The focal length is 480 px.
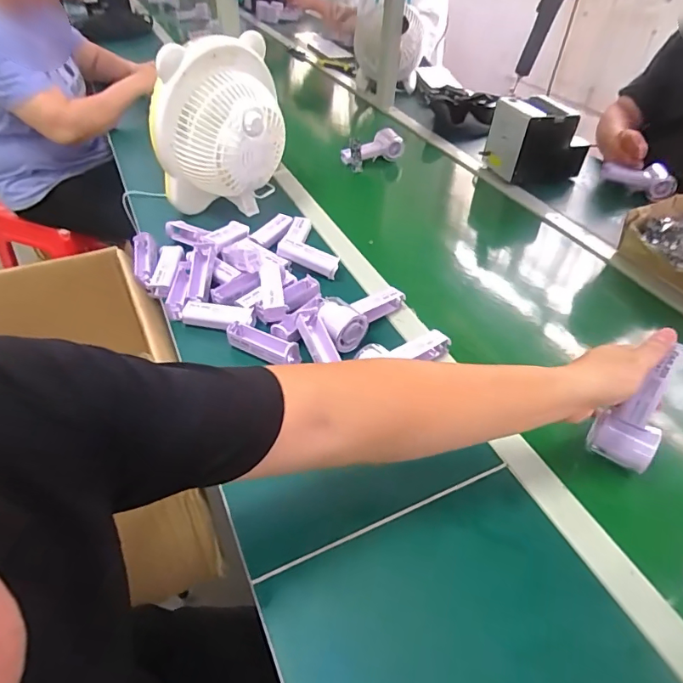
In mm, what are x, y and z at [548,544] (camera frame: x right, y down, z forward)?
(204, 201, 471)

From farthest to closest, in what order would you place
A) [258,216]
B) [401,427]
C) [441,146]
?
1. [441,146]
2. [258,216]
3. [401,427]

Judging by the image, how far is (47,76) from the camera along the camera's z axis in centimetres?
120.8

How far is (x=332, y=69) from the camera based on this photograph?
1685mm

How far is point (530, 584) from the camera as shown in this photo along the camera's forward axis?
0.446m

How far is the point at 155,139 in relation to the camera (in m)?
0.802

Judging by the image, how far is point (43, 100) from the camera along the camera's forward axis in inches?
42.16

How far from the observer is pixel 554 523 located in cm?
49.5

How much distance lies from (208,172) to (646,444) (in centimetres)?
75.3

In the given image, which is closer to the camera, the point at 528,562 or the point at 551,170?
the point at 528,562

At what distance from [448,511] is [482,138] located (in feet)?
3.488

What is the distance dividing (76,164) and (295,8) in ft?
5.230

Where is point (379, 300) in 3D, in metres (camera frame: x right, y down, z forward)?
(0.056, -0.061, 0.700)

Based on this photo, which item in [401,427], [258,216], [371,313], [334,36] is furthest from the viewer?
[334,36]

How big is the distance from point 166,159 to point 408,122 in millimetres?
761

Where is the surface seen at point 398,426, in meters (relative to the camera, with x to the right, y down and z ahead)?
(0.050, 0.073, 0.412)

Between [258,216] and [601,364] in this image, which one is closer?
[601,364]

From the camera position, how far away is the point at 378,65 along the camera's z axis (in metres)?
1.464

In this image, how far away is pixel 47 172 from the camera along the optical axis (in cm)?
133.0

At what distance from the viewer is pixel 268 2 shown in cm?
225.9

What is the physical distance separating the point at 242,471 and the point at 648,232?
824mm

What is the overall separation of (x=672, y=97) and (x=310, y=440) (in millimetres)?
1346

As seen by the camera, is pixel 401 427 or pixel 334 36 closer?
pixel 401 427
